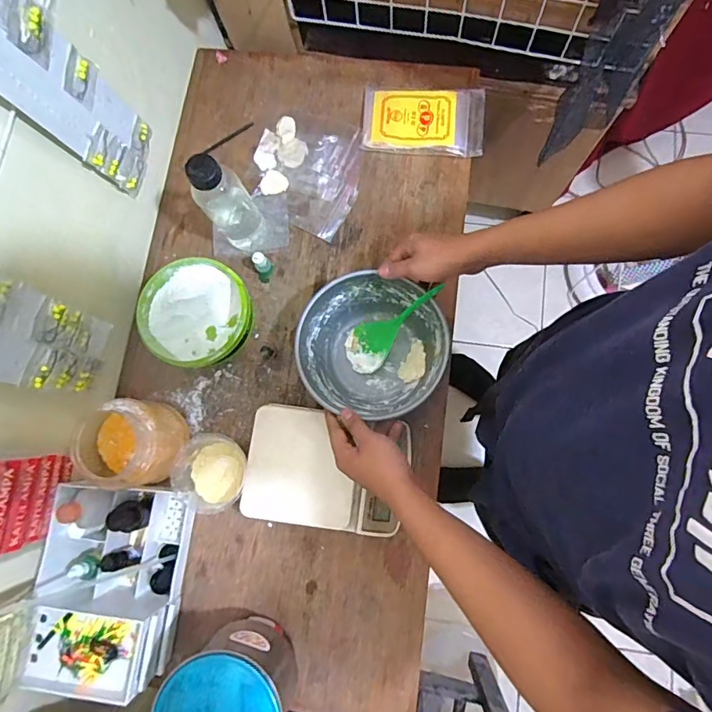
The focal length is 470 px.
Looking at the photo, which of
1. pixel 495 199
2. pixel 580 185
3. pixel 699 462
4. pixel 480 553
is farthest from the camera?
pixel 580 185

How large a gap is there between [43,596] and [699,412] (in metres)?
0.691

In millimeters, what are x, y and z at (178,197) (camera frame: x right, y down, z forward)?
(-284, -256, 757)

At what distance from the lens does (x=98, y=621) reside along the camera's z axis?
58.4 cm

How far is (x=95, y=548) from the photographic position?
65.2cm

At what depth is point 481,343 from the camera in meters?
1.418

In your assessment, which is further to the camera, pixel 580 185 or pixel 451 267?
pixel 580 185

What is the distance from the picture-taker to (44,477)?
566mm

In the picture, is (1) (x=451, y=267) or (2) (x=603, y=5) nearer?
(1) (x=451, y=267)

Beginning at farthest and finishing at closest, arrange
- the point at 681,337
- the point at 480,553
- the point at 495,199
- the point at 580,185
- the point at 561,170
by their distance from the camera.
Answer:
the point at 580,185 > the point at 495,199 > the point at 561,170 > the point at 480,553 > the point at 681,337

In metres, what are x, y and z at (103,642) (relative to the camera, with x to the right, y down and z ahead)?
(-0.298, 0.339, 0.580)

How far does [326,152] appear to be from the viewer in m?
0.746

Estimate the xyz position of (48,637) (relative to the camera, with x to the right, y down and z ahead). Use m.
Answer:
(-0.365, 0.334, 0.586)

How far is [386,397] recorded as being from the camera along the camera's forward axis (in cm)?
68.6

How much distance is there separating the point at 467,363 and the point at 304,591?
2.971 ft

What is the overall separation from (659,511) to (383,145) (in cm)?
65.3

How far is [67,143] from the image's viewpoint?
1.783 feet

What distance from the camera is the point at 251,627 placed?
584 millimetres

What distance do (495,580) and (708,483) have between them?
0.227m

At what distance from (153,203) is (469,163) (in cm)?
50.5

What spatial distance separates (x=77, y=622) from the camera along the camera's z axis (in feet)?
1.928

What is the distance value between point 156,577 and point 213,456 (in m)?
0.178

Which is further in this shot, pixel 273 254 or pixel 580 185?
pixel 580 185
